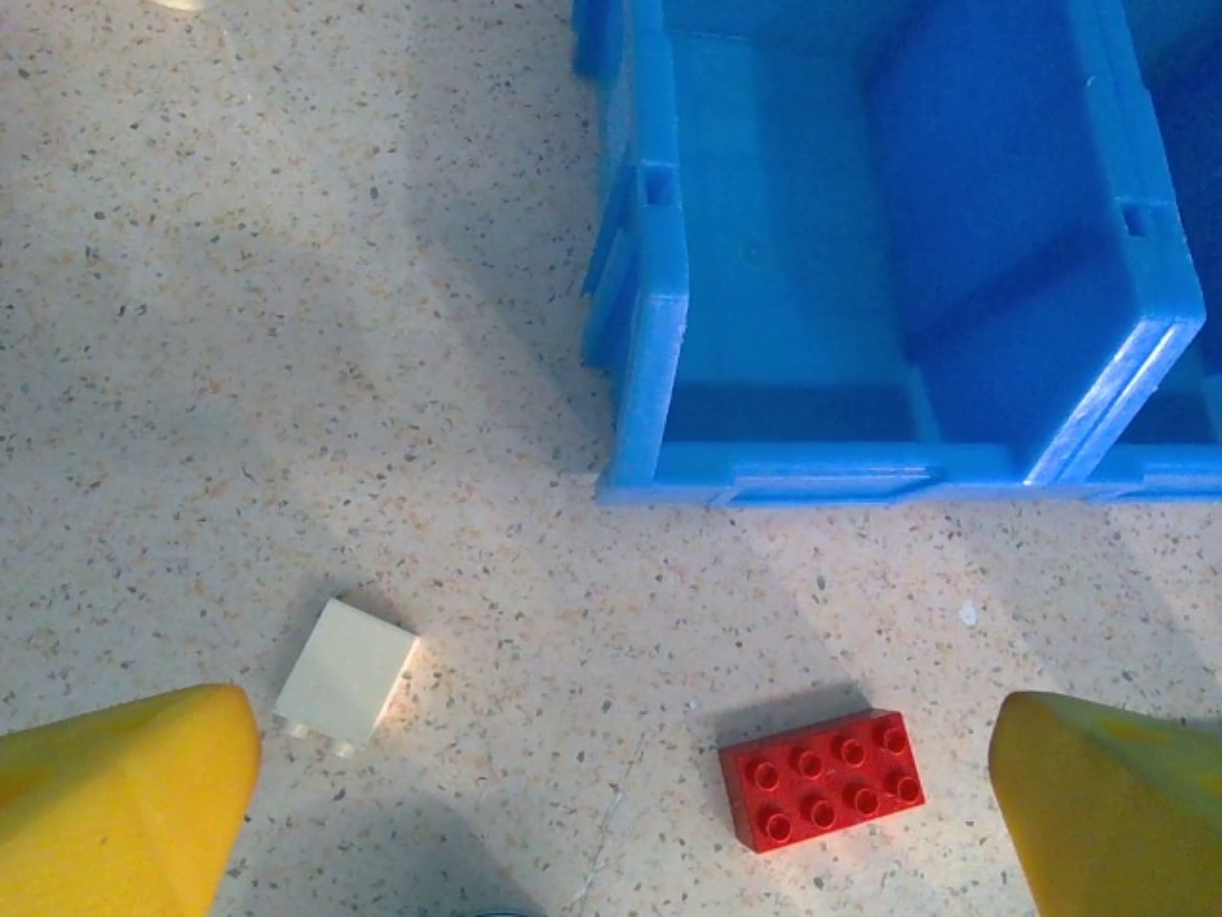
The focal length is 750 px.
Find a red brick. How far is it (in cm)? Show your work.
Position in the image: (821, 778)
Opposite edges: (731, 804), (914, 754)
Span in the image = sqrt((914 - 731)^2 + (804 - 754)^2) = 190 px
Actual span: about 6.6 cm
Distance = focal length * actual span / span in the image = 750 * 6.6 / 190 = 26.1 cm
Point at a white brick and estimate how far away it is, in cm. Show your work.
Position in the image: (346, 679)
Opposite edges: (317, 731), (375, 615)
Span in the image = sqrt((375 - 317)^2 + (731 - 615)^2) = 130 px
Actual span: about 3.9 cm
Distance = focal length * actual span / span in the image = 750 * 3.9 / 130 = 22.5 cm
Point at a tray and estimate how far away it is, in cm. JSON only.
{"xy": [821, 469], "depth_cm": 24.3}
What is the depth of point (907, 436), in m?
0.307
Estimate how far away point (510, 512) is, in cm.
27.2
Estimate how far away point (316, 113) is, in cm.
29.9
